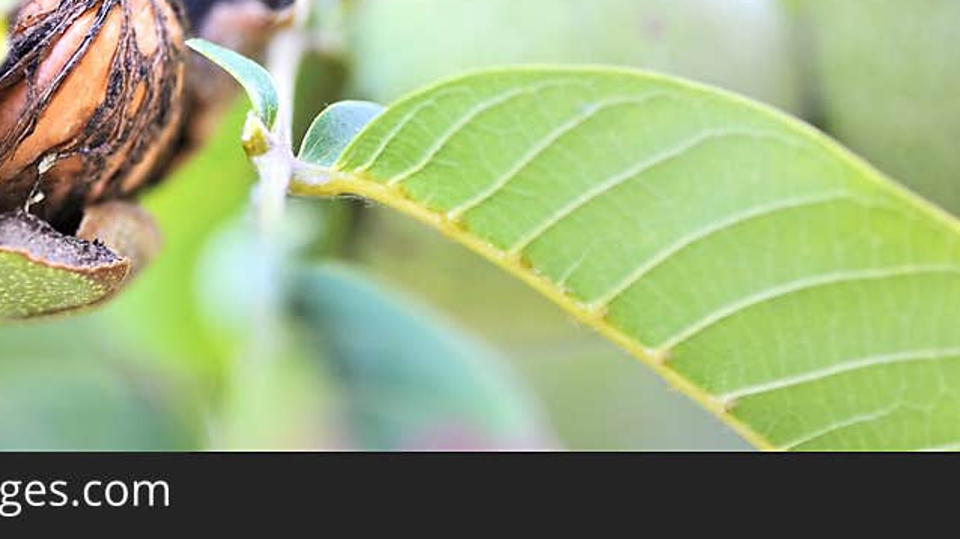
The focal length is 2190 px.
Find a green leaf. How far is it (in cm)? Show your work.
Position in the image: (408, 368)
Edge pixels: (291, 289), (537, 443)
Span in pixels = √((537 - 291)² + (443 - 289)²) = 290 px
Actual span ≈ 3.9 cm
Distance from the camera = focal length × actual span / span in pixels = 2190 × 3.9 / 290 = 29.5 cm
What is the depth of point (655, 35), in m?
0.26
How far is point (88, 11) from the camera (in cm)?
21.6
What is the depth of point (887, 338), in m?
0.21
